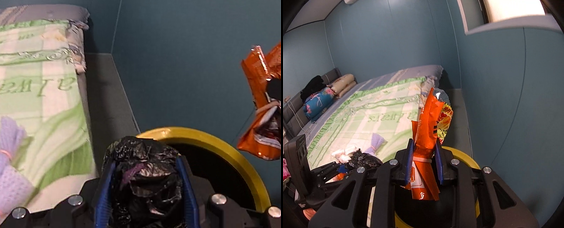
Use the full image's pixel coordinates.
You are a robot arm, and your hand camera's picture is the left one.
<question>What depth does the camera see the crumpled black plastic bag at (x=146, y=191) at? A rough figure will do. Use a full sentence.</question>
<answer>Looking through the camera, the crumpled black plastic bag at (x=146, y=191) is about 93 millimetres away.</answer>
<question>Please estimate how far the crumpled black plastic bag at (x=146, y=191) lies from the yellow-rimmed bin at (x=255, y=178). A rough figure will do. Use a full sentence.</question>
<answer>Going straight from the crumpled black plastic bag at (x=146, y=191) to the yellow-rimmed bin at (x=255, y=178) covers 285 millimetres.</answer>
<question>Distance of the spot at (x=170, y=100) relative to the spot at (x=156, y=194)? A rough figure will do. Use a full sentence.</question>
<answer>A string stretched from the spot at (x=156, y=194) to the spot at (x=170, y=100) would measure 681 millimetres.</answer>
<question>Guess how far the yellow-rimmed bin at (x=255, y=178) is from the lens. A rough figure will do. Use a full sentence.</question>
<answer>The camera sees the yellow-rimmed bin at (x=255, y=178) at a depth of 281 millimetres.</answer>
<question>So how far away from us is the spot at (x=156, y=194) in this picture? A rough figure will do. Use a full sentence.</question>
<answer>The camera's distance to the spot at (x=156, y=194) comes out to 92 millimetres.</answer>
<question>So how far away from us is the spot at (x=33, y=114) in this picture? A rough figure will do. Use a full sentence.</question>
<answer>Looking through the camera, the spot at (x=33, y=114) is about 378 millimetres away.</answer>
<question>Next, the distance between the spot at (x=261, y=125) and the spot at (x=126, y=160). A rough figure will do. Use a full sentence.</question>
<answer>The distance of the spot at (x=261, y=125) from the spot at (x=126, y=160) is about 113 millimetres.</answer>
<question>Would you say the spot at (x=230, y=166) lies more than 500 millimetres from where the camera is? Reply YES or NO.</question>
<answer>NO</answer>
